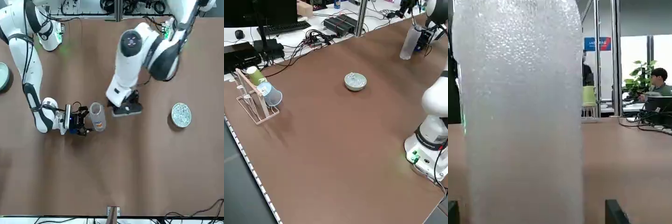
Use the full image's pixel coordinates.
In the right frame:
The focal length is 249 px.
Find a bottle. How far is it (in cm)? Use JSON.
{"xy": [523, 115], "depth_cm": 10.8}
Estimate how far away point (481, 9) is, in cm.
10.7
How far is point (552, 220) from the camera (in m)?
0.113
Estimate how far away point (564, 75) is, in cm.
11.2
